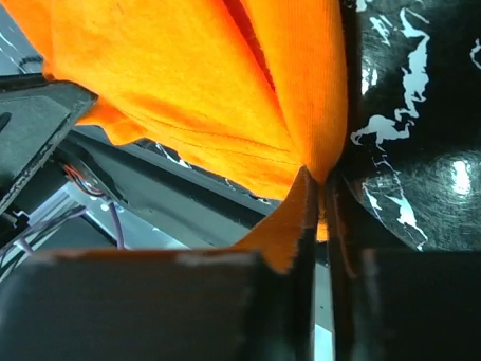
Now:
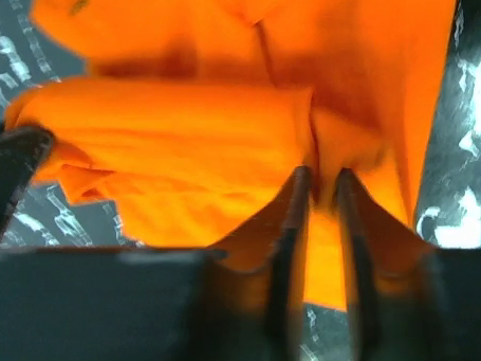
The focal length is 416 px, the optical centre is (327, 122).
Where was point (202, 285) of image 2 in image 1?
on the gripper
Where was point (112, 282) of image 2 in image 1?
on the gripper
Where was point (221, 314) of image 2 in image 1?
on the gripper
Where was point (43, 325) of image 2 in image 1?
on the gripper
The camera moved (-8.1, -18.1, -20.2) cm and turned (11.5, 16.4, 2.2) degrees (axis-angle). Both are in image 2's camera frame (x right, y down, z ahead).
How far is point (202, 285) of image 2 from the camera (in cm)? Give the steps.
In image 1: it moves with the camera, so can't triangulate
Depth by eye ~ 3.6 cm
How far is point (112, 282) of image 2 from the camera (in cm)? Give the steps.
In image 1: it moves with the camera, so can't triangulate
Depth by eye ~ 3.2 cm
